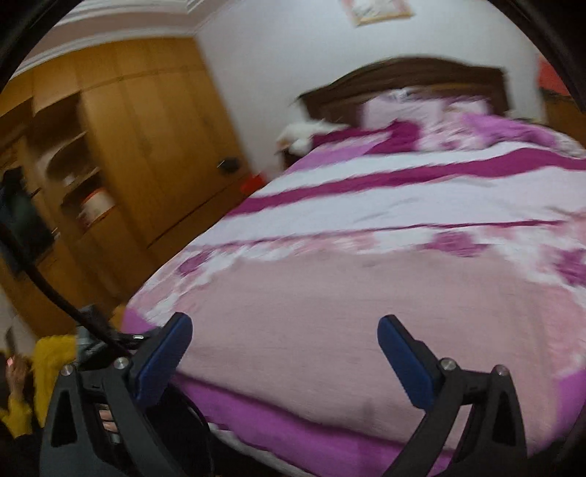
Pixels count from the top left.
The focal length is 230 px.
measured depth of the bed near [366, 191]: 0.53 m.
the surface at [444, 222] observed depth: 0.30 m.
how much farther the surface at [419, 122] is than the surface at [201, 371]: 0.80 m.
